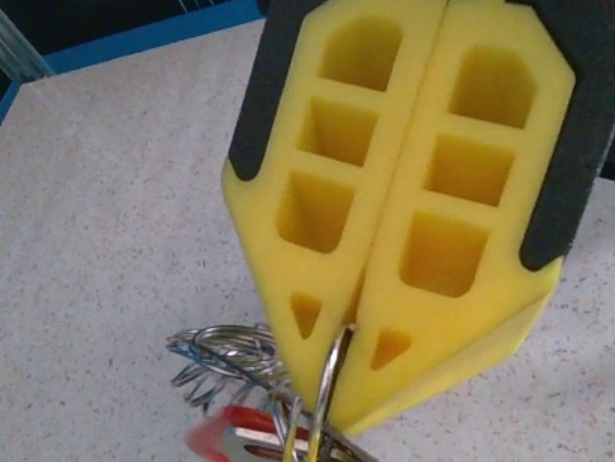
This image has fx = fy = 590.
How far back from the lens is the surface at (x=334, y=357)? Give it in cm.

approximately 8.0 centimetres

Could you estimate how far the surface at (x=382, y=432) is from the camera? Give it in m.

approximately 0.331 metres

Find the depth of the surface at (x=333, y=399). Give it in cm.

approximately 8.1 centimetres

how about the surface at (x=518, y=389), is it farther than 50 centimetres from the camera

nope

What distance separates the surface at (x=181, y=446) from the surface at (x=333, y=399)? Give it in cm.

approximately 32.5 centimetres

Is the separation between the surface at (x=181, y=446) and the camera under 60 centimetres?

yep

